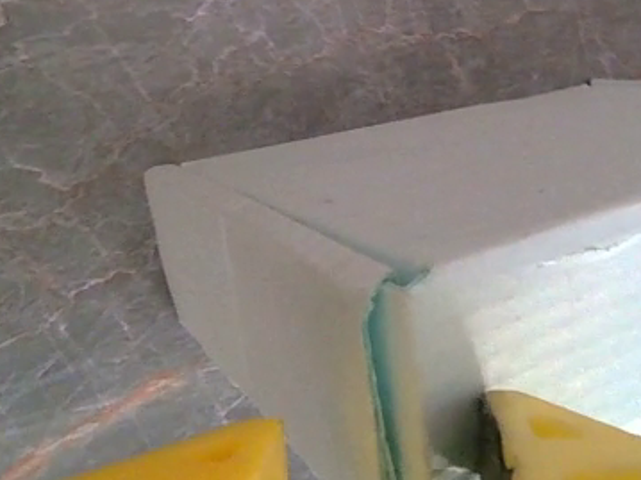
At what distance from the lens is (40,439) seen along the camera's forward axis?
17.4 cm

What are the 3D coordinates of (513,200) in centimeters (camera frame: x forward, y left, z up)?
(10.5, -2.9, 0.6)

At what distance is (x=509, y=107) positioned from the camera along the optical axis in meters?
0.196

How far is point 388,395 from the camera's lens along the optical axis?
88mm

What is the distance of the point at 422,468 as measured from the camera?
9.0cm

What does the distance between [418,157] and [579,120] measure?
0.155 ft

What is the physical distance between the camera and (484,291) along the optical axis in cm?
8.7

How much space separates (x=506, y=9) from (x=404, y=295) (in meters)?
0.153

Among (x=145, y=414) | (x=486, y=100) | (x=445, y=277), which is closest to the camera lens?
(x=445, y=277)

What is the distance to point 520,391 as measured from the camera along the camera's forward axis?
0.095 m

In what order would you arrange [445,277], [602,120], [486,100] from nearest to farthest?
[445,277] < [602,120] < [486,100]

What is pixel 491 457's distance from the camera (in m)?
0.080

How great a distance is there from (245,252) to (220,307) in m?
0.026

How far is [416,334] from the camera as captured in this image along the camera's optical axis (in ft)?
0.273

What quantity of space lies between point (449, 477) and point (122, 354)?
0.352 ft

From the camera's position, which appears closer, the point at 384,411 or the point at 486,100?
the point at 384,411

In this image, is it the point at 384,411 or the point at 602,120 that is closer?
the point at 384,411

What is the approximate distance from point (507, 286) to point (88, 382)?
0.121 meters

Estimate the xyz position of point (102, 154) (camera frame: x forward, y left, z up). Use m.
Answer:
(0.162, 0.049, 0.020)

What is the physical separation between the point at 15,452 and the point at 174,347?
0.137 feet

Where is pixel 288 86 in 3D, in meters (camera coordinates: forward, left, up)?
(0.178, 0.008, 0.039)

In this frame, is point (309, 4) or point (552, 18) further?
point (552, 18)

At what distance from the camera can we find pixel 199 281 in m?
0.148
